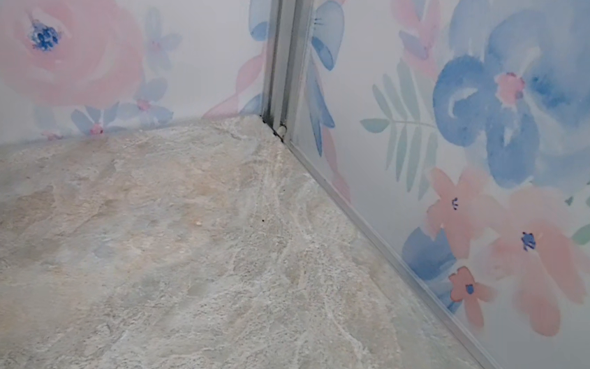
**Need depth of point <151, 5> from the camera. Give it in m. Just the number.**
0.49

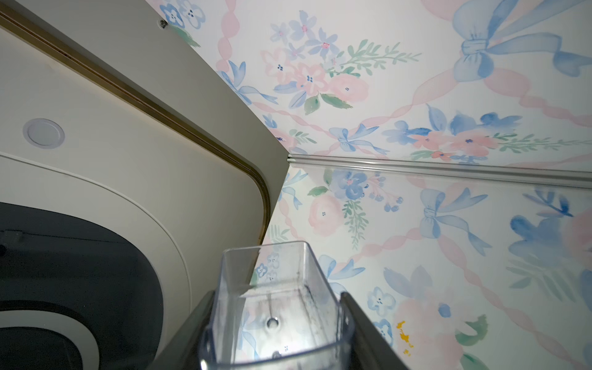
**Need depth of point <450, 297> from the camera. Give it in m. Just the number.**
0.55

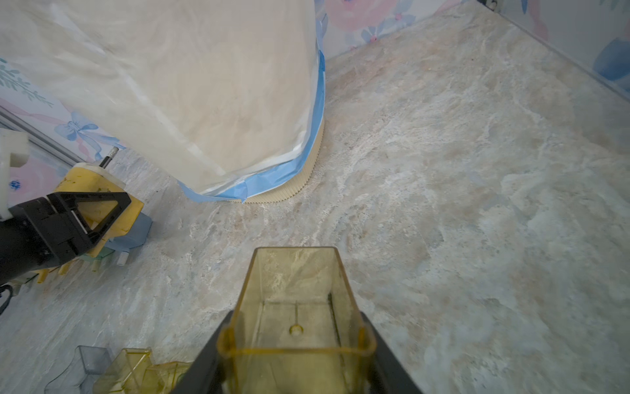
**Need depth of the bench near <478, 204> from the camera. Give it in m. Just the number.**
0.23

